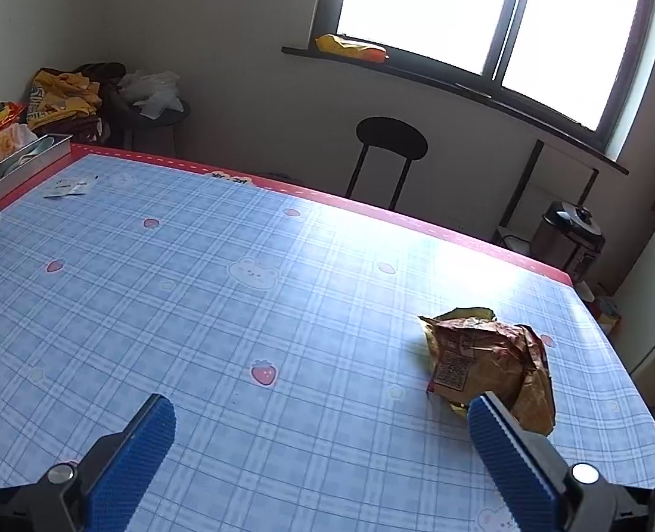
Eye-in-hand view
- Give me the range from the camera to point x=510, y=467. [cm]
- It's 7.3 centimeters away.
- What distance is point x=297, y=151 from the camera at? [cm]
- Looks like 137.5 centimeters.
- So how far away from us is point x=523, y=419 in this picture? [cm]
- That's 30.0 centimeters.
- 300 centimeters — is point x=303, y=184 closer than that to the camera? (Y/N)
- Y
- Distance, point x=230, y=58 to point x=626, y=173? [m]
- Best guess: 1.765 meters.
